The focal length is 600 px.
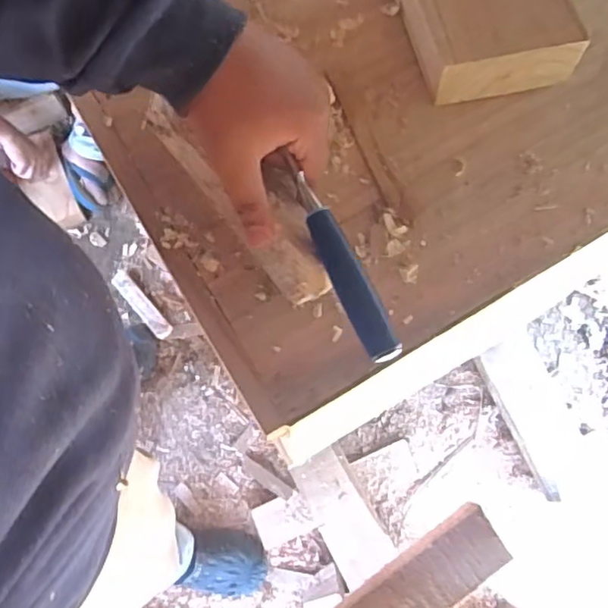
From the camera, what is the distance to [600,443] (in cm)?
127.8

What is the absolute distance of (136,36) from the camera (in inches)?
13.80

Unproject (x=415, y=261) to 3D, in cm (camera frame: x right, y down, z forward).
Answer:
(8.5, -3.2, 45.5)

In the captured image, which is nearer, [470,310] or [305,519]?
[470,310]

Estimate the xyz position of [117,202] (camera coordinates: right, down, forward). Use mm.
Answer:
(-455, -248, 1449)

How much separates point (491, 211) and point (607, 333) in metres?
1.07

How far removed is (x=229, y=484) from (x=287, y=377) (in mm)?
919

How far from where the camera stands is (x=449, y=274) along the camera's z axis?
452 mm

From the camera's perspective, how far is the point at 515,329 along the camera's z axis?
1.36 metres

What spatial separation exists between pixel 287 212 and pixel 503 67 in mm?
210

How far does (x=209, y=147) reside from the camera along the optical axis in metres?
0.39

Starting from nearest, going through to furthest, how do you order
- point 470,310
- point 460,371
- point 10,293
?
point 10,293
point 470,310
point 460,371

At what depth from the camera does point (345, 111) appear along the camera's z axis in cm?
48.7

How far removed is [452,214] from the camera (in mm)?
466

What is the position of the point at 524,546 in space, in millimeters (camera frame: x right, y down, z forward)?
(451, 496, 1218)

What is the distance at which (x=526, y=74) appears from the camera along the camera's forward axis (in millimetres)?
478

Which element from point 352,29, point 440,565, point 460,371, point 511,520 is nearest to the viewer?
point 440,565

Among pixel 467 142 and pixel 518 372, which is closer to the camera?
pixel 467 142

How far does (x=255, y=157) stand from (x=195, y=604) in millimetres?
1117

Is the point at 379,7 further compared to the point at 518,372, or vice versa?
the point at 518,372

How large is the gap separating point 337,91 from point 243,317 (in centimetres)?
20.6

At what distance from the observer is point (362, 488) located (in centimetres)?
124.8

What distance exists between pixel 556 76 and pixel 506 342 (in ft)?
3.11
